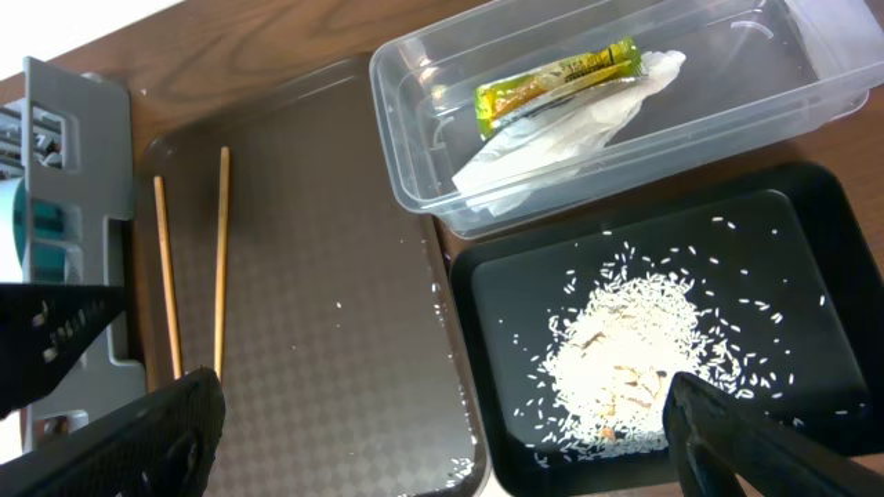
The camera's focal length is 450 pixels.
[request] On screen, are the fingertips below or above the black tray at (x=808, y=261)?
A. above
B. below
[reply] B
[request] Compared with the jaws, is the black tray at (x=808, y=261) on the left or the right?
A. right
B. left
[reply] A
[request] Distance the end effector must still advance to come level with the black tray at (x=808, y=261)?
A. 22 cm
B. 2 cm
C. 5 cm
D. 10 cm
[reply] A
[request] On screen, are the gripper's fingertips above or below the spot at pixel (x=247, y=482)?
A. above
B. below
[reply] A
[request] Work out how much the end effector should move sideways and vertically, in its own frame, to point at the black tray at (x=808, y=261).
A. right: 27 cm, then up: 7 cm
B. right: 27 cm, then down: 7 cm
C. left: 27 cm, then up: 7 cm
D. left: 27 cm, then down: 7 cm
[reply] B
